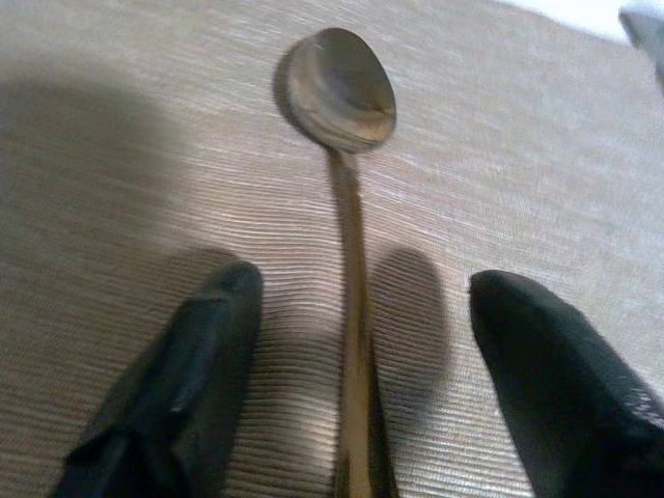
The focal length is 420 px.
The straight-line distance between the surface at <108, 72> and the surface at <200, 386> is 11.9 cm.
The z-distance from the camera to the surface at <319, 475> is 8.6 cm.
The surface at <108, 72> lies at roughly 13.4 cm from the camera.
